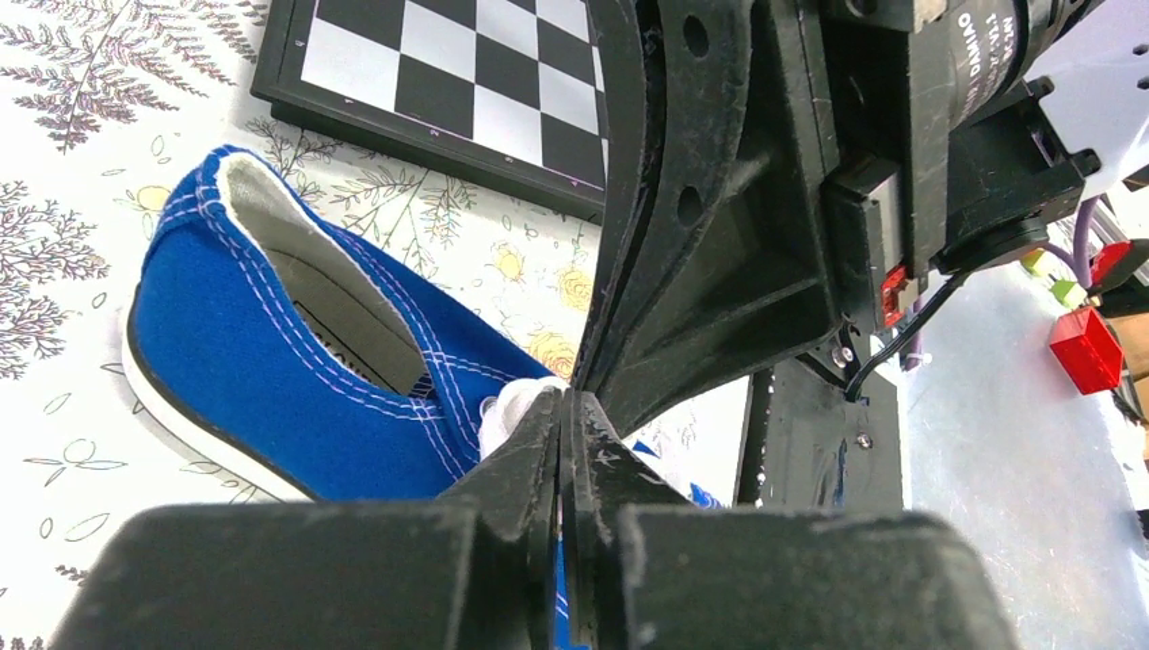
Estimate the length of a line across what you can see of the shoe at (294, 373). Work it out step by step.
True size ≈ 7.5 cm
Edges: (227, 468), (382, 253)
Size in the image = sqrt((382 - 227)^2 + (468 - 253)^2) = 265 px
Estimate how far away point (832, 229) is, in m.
0.131
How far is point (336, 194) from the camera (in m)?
0.234
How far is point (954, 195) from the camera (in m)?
0.319
